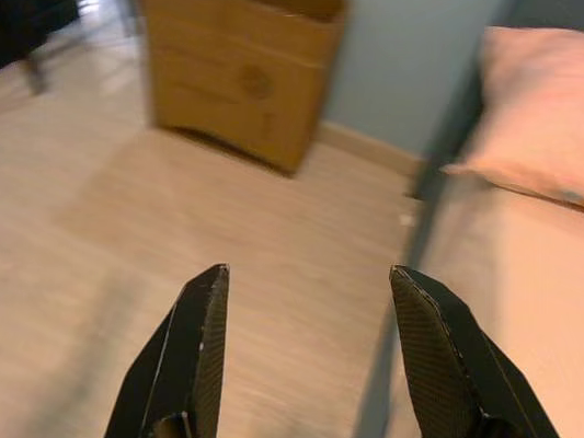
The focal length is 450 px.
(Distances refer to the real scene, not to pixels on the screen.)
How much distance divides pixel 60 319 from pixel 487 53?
936mm

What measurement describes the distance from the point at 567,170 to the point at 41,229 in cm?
93.4

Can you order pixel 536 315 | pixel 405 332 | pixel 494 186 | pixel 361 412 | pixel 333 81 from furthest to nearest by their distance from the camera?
pixel 333 81 > pixel 361 412 > pixel 494 186 > pixel 536 315 > pixel 405 332

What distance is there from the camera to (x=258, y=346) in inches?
32.91

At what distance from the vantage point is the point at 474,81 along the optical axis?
2.968 feet

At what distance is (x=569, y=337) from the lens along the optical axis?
0.463 meters

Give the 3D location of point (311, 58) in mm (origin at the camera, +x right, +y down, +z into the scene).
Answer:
(37, -311, 866)

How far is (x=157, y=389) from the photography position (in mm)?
68

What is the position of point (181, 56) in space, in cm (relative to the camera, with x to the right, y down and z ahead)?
(-24.0, -35.2, 95.5)

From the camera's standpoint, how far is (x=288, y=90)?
3.039 feet

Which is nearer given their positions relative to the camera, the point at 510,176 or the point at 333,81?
the point at 510,176

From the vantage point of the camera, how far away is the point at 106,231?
0.929 m

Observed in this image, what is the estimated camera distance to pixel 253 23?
85.6cm

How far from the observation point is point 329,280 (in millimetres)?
944

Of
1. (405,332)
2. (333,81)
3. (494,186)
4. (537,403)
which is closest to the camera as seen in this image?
(537,403)

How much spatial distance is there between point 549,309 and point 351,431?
1.467ft

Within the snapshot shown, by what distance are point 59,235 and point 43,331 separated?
206mm

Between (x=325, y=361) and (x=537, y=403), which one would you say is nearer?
(x=537, y=403)

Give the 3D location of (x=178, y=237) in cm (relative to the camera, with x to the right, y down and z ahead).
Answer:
(-24.5, 3.9, 94.8)

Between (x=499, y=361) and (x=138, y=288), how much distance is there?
862 millimetres

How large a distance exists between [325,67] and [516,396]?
89.3 centimetres

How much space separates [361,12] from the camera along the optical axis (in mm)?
965

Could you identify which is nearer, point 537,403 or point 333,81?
point 537,403
